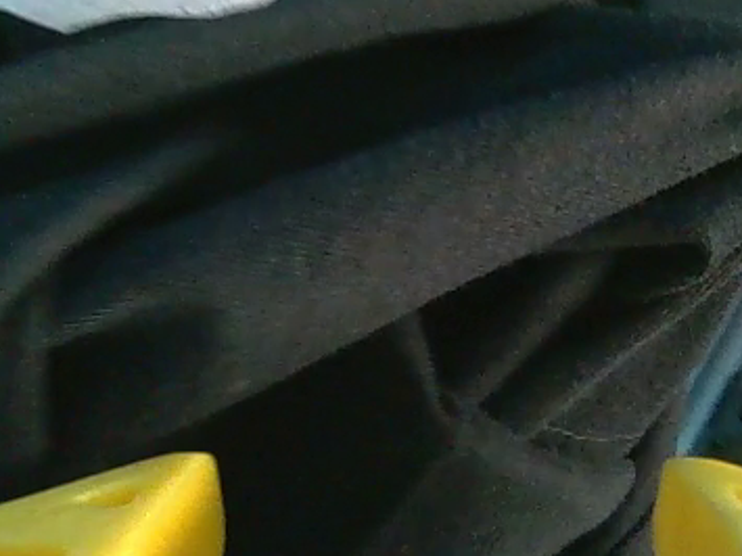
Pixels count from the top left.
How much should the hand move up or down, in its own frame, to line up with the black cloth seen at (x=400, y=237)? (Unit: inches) up: 1.0
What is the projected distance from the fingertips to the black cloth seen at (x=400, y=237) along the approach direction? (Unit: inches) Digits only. 0.6
